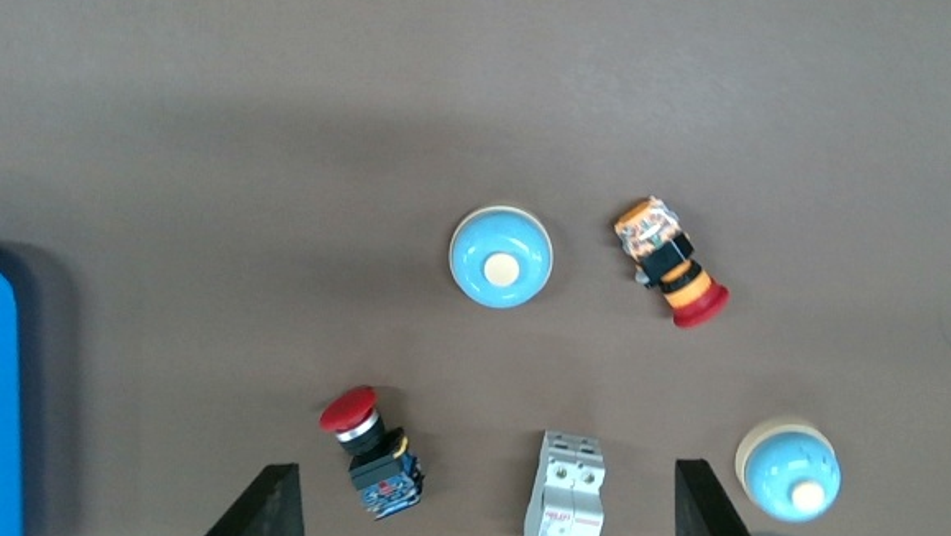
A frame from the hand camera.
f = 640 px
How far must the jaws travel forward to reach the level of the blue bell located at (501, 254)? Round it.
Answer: Roughly 20 cm.
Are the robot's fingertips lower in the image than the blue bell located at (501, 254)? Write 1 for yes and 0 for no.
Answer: 1.
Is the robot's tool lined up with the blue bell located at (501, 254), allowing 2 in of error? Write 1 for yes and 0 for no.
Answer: 1
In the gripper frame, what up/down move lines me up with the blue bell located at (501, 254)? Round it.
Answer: 3 cm up.
